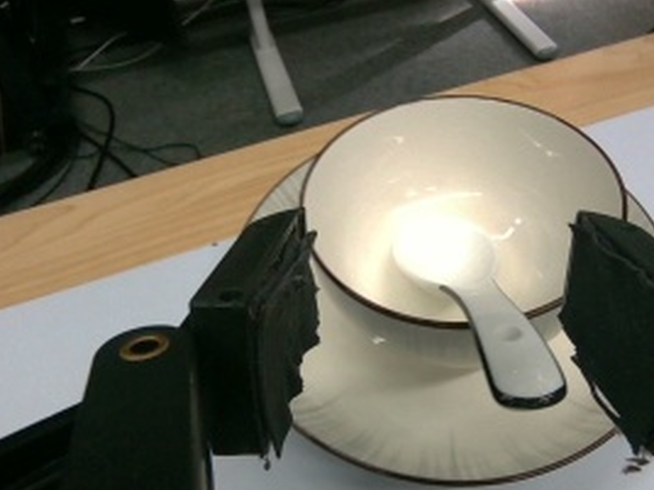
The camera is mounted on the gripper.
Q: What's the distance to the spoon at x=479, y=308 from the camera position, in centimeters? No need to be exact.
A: Somewhere near 15 centimeters.
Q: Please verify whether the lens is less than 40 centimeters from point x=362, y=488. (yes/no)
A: Yes.
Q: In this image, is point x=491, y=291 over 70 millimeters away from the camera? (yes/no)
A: Yes.
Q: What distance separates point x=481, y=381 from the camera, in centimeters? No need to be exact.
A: I'd say 20 centimeters.
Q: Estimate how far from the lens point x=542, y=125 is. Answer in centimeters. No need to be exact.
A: About 20 centimeters.
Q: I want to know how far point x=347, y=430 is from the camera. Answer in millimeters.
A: I'd estimate 184 millimeters.
